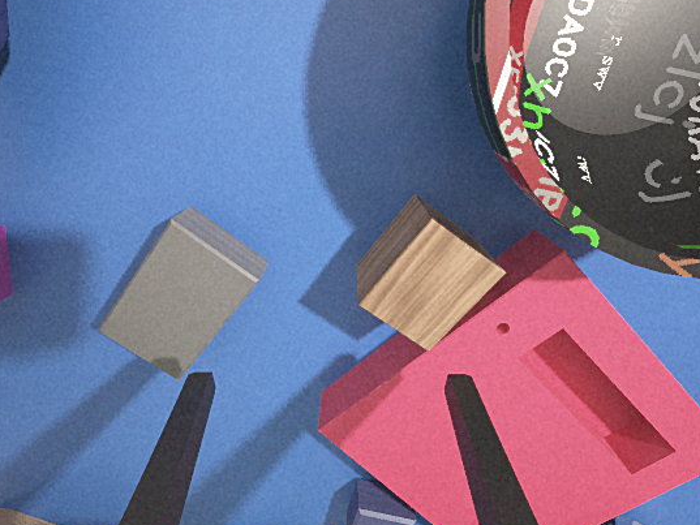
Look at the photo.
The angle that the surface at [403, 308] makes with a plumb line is 90 deg.
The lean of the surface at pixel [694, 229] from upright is 12 deg.
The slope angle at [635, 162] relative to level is 47 deg.
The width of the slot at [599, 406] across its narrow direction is 19mm.
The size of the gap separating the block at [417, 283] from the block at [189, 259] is 35mm.
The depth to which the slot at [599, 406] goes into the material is 18mm.
